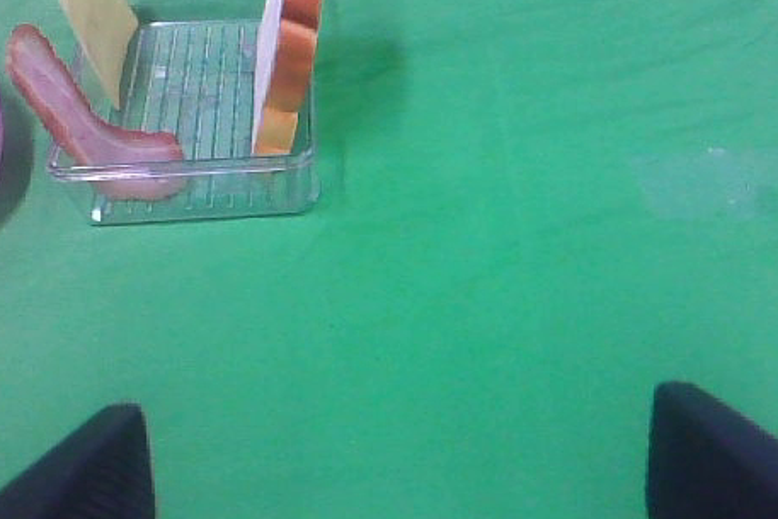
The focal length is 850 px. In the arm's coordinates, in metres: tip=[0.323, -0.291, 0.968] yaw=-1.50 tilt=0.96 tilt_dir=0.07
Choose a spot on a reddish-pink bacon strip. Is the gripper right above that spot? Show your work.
Reddish-pink bacon strip: at (43, 82)
Spot straight below the gripper: below the image
Gap right in the image ≈ -0.163 m
Gap up in the image ≈ 0.258 m
Image right, in the arm's axes = (cos(yaw), sin(yaw)) = (cos(-1.50), sin(-1.50)) = (0.071, -0.997)
Image up, in the arm's axes = (-sin(yaw), cos(yaw)) = (0.997, 0.071)
Move = gap right × image right + gap up × image up = -0.163 × (0.071, -0.997) + 0.258 × (0.997, 0.071) = (0.246, 0.181) m
New position = tip + move = (0.323, -0.291) + (0.246, 0.181) = (0.569, -0.110) m
Distance to move = √(0.246² + 0.181²) = 0.305 m
Lined up (within 0.02 m)? 0.305 ≥ 0.02, so no
